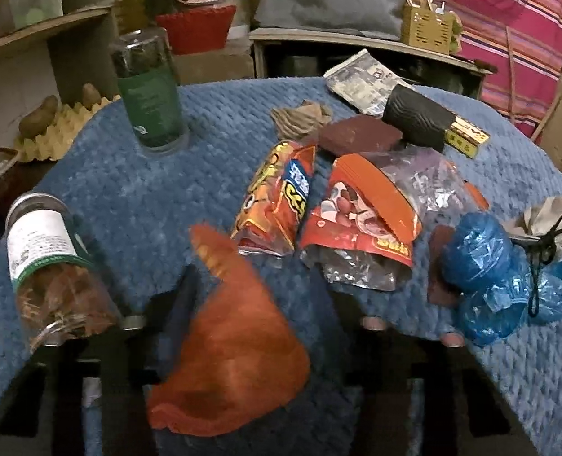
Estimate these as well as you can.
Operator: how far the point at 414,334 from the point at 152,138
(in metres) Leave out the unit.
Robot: 0.274
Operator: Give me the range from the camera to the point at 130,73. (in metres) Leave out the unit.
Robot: 0.182
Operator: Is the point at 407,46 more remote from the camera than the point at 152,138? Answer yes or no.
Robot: Yes
